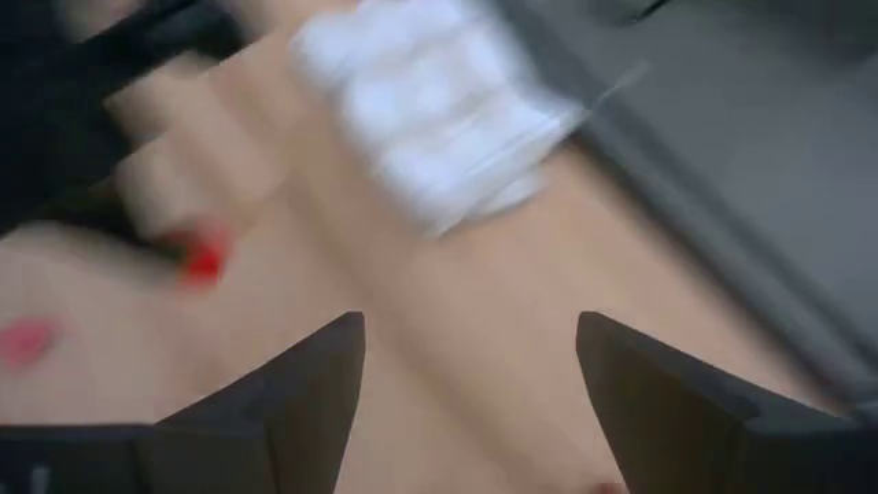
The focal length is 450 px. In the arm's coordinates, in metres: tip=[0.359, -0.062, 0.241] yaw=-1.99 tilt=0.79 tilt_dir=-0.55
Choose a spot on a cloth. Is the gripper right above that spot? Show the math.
Cloth: at (453, 117)
Going straight down, the gripper lands at: (405, 409)
Offset right in the picture ≈ 0.036 m
Offset up in the picture ≈ 0.265 m
Picture right, in the arm's axes = (cos(yaw), sin(yaw)) = (cos(-1.99), sin(-1.99)) = (-0.407, -0.913)
Picture up, in the arm's axes = (-sin(yaw), cos(yaw)) = (0.913, -0.407)
Move = offset right * picture right + offset up * picture up = 0.036 * (-0.407, -0.913) + 0.265 * (0.913, -0.407) = (0.227, -0.141) m
New position = tip + move = (0.359, -0.062) + (0.227, -0.141) = (0.586, -0.203) m
Distance to move = sqrt(0.227^2 + (-0.141)^2) = 0.267 m
Lined up (within 0.02 m)? 0.267 >= 0.02, so no
